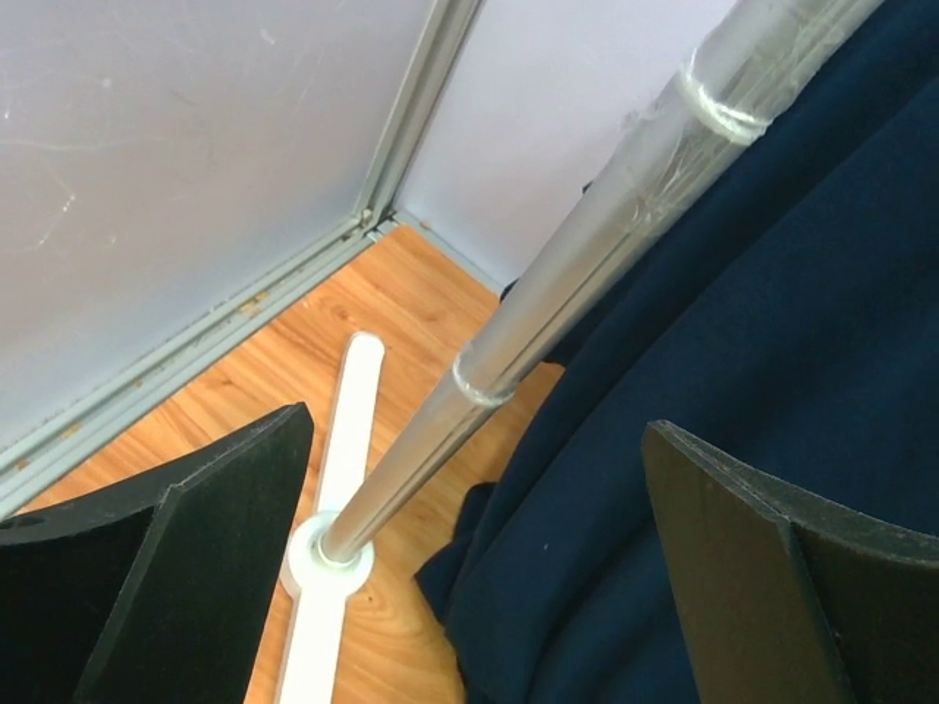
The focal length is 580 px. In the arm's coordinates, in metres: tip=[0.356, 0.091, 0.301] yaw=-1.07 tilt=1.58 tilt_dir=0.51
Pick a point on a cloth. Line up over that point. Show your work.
Cloth: pixel (773, 329)
Spot straight below the gripper: (275, 658)
Gap right in the image ~ 0.114 m
Gap up in the image ~ 0.069 m
Image right, in the arm's axes = (cos(yaw), sin(yaw)) = (cos(-1.07), sin(-1.07)) = (0.480, -0.877)
Image up, in the arm's axes = (-sin(yaw), cos(yaw)) = (0.877, 0.480)
Move = gap right * image right + gap up * image up = 0.114 * (0.480, -0.877) + 0.069 * (0.877, 0.480) = (0.115, -0.067) m
New position = tip + move = (0.356, 0.091) + (0.115, -0.067) = (0.471, 0.024) m
Length of the move = sqrt(0.115**2 + (-0.067)**2) = 0.133 m
Lined up before moving (within 0.02 m)? 0.133 >= 0.02, so no
